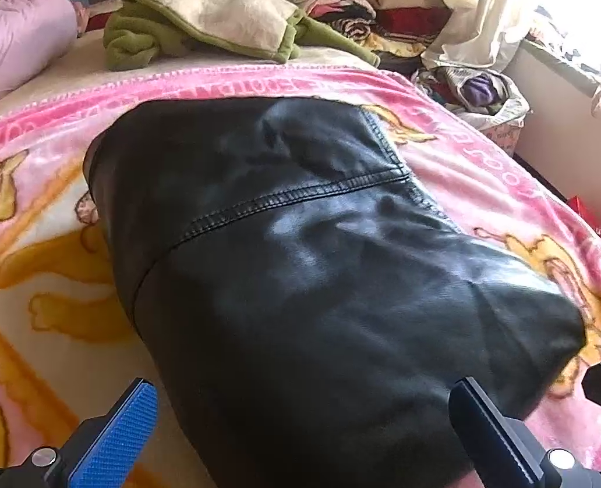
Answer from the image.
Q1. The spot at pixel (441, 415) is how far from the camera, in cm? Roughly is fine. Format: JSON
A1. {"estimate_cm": 11}

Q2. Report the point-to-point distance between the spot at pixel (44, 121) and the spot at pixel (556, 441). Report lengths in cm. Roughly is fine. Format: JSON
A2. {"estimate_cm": 74}

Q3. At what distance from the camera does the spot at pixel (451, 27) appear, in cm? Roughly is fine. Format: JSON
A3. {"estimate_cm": 148}

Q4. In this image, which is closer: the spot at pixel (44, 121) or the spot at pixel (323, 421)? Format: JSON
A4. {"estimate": "spot at pixel (323, 421)"}

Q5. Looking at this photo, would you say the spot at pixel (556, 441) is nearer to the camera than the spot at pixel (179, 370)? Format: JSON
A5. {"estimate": false}

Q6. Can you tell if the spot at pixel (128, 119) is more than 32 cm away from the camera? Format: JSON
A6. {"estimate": false}

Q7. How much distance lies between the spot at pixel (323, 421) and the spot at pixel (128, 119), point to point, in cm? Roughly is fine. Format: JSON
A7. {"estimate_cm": 23}

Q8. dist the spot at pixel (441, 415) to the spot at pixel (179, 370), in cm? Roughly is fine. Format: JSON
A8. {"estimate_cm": 11}

